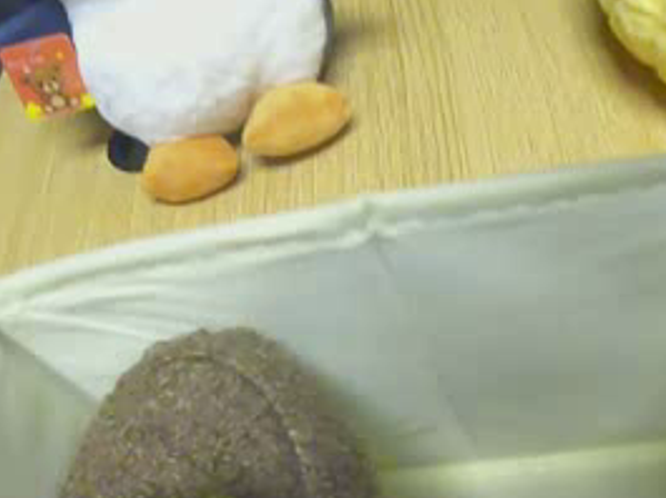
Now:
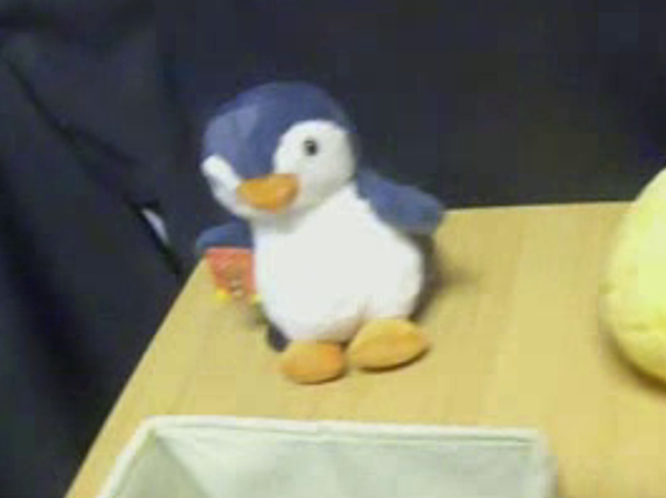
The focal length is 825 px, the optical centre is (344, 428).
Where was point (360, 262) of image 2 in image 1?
[237, 13]
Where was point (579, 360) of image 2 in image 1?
[579, 100]
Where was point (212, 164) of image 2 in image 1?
out of view
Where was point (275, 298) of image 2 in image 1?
[115, 91]
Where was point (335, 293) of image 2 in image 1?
[208, 60]
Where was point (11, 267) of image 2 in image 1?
out of view
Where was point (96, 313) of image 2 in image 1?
out of view
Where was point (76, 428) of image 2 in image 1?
out of view
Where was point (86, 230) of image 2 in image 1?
out of view
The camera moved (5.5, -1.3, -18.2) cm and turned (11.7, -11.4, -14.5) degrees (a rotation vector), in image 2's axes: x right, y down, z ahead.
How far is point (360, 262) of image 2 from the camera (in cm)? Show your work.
Same point in image 1: (237, 13)
Lens distortion: too large to triangulate
Estimated depth: about 52.4 cm
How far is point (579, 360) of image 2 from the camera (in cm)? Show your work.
Same point in image 1: (579, 100)
Lens distortion: too large to triangulate
Estimated depth: about 52.2 cm
